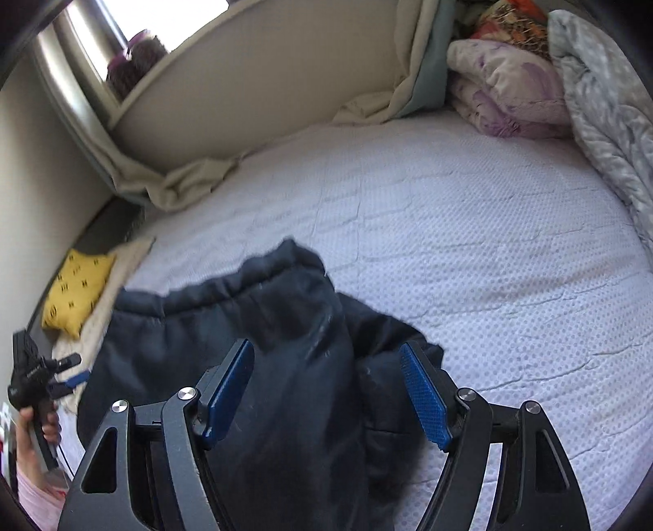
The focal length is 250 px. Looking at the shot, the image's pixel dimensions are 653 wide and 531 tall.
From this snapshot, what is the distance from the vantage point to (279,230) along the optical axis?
1.362 ft

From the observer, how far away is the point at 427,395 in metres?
0.078

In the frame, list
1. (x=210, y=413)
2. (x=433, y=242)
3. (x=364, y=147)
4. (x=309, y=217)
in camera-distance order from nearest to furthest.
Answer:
(x=210, y=413) → (x=433, y=242) → (x=309, y=217) → (x=364, y=147)

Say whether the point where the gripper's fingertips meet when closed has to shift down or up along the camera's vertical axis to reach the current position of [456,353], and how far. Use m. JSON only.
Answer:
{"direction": "down", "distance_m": 0.024}

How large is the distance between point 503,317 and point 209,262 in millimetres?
478

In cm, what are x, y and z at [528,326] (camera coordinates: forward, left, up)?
(16.0, -17.5, -3.9)

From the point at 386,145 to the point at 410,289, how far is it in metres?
0.356

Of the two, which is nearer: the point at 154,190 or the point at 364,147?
the point at 364,147

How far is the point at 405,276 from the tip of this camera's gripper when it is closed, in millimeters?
151

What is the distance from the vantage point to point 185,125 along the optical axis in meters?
0.715

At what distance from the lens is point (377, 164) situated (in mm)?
411

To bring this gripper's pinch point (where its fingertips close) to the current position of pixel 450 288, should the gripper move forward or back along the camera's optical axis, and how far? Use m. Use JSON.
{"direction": "forward", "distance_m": 0.089}

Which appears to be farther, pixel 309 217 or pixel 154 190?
pixel 154 190

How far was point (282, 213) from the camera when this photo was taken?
0.443 m

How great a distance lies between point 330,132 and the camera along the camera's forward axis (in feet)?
2.069

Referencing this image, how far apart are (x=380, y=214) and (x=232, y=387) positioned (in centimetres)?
29.0

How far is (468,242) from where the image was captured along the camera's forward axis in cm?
23.6

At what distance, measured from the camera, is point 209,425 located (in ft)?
0.207

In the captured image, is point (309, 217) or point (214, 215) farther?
point (214, 215)

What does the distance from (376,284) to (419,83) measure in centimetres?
49.7

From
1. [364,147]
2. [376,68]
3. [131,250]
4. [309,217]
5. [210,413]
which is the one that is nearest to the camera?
[210,413]

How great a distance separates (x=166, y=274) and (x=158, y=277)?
0.038 m

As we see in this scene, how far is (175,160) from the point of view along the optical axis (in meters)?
0.831

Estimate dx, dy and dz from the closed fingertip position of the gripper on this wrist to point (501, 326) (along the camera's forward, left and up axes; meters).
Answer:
(0.044, -0.151, -0.004)

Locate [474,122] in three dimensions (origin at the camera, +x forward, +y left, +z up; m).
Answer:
(0.375, -0.311, 0.324)

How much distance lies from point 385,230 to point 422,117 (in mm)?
408

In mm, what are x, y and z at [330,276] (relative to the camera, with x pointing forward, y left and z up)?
(294, -9, 4)
